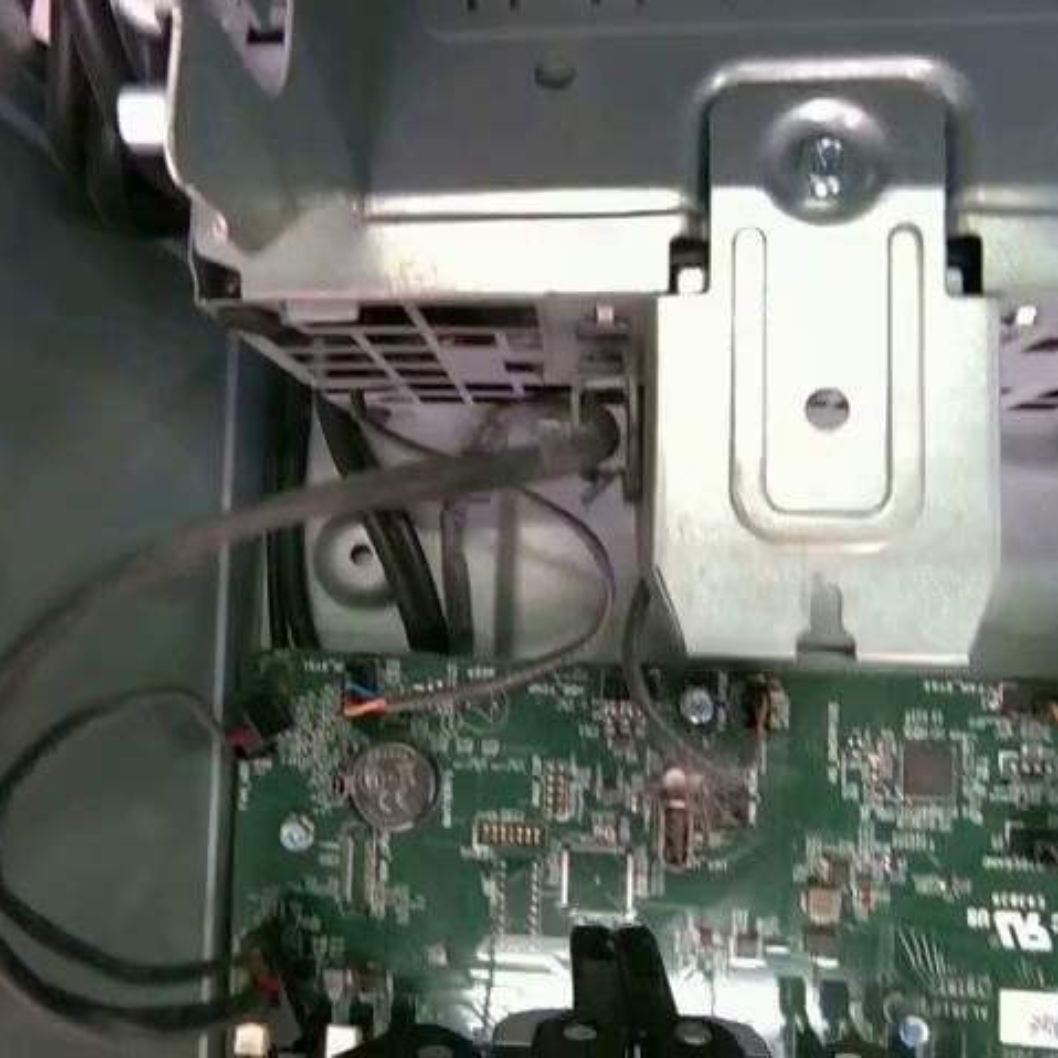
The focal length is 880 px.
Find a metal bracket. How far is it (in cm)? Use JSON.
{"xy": [822, 511], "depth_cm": 12.4}
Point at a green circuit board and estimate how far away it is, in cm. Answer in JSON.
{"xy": [895, 847], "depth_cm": 19.7}
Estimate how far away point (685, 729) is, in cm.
20.3
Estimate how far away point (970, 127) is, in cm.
12.4
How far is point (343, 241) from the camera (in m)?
0.136
